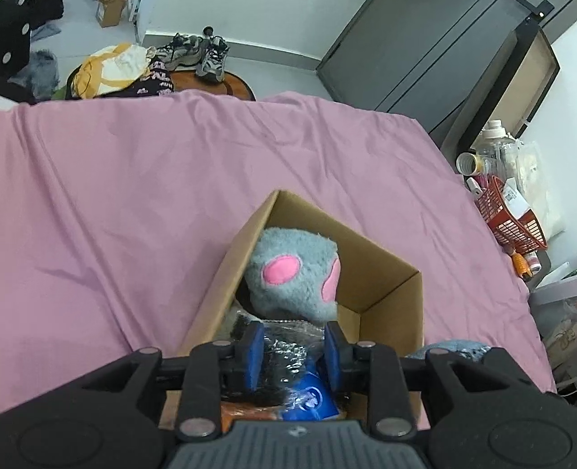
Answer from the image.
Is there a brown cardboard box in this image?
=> Yes
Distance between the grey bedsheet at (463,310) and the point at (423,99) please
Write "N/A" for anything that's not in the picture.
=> N/A
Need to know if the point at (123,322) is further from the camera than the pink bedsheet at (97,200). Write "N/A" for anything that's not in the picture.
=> No
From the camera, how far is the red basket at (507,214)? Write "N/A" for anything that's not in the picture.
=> 57.9 cm
